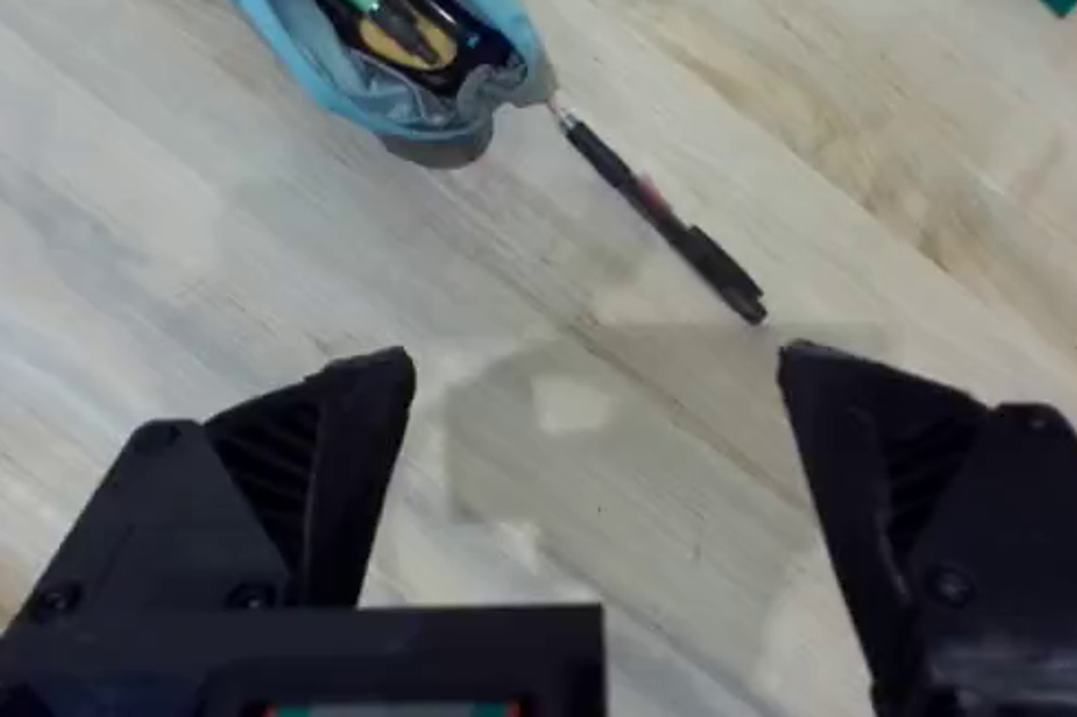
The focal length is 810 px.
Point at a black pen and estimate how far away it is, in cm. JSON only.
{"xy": [658, 219], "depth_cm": 38.4}
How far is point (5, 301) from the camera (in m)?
0.373
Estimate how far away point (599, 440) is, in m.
0.385
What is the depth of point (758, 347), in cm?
38.8
